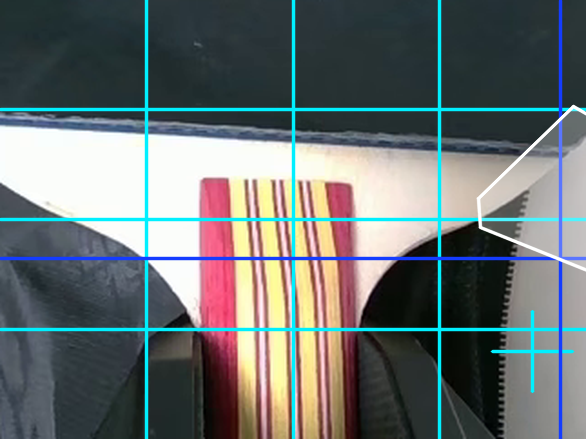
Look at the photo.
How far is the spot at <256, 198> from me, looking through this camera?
11.9 cm

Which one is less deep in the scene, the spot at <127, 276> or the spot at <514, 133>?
the spot at <514, 133>

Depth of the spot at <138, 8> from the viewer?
12.4 cm

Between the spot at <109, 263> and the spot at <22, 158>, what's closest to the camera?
the spot at <22, 158>

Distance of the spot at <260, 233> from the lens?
11.7 cm

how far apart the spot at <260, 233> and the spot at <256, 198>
0.6 cm

